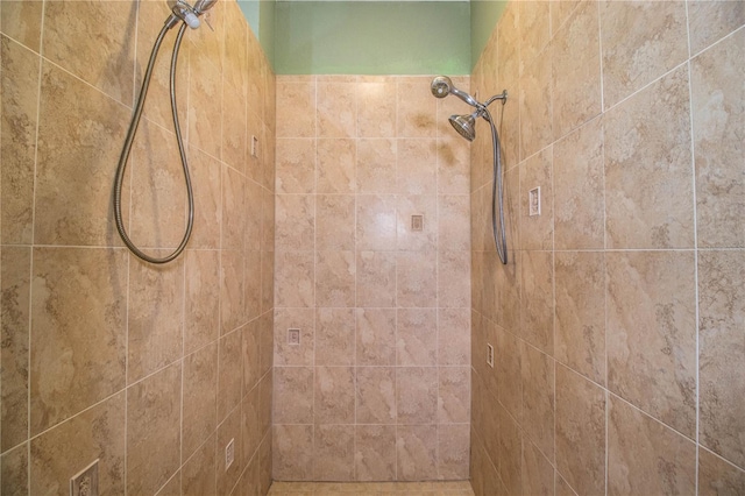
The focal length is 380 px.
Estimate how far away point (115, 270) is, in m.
0.861
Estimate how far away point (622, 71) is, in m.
0.843
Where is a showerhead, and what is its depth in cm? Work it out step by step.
Position in the image: (451, 89)
Endpoints: (432, 82), (480, 105)
Span in the image = sqrt((480 - 432)^2 + (105 - 82)^2) = 53 px
Actual span ≈ 19.2 cm
Depth = focal length * actual span / span in the image = 380 * 19.2 / 53 = 137.7 cm
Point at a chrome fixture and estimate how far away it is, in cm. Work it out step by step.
Position in the image: (469, 134)
Endpoints: (446, 76), (506, 262)
Span in the image = sqrt((506 - 446)^2 + (262 - 76)^2) = 195 px
Actual span ≈ 72.3 cm
Depth = focal length * actual span / span in the image = 380 * 72.3 / 195 = 140.9 cm
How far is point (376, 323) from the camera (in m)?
1.810
